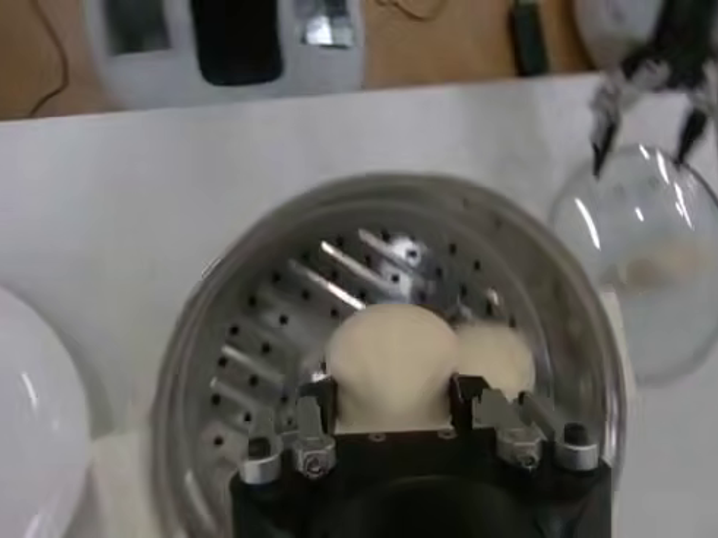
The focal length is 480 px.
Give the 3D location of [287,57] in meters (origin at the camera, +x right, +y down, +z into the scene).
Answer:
(-0.153, -0.451, 1.038)

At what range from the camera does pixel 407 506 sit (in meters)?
0.125

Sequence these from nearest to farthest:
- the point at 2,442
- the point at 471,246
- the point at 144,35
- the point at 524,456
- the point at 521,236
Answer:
the point at 524,456 < the point at 521,236 < the point at 471,246 < the point at 2,442 < the point at 144,35

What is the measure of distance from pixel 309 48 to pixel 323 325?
2.873 feet

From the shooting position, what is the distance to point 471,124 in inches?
21.36

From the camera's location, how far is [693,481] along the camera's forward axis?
1.896 feet

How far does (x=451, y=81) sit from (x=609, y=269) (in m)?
0.947

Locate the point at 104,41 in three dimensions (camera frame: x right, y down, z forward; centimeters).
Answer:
(-47.7, -42.6, 91.4)

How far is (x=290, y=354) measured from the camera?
34.2cm

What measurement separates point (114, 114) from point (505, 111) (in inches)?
16.12

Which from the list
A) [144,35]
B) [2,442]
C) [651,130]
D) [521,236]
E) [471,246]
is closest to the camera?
[521,236]

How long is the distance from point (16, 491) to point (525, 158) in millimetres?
604

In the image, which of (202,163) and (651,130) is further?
(651,130)

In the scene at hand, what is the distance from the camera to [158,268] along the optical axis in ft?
1.506

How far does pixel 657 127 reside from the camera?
0.596 metres

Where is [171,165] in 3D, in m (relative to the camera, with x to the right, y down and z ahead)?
(-0.178, -0.098, 0.463)

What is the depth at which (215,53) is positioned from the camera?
92.2 cm

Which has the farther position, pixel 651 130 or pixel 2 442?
pixel 651 130

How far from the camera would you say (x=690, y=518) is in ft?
1.887

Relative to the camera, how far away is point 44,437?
41.9 cm

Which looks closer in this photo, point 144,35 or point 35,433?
point 35,433

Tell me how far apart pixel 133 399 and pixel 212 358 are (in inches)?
7.04

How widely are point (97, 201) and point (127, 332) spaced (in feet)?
0.408
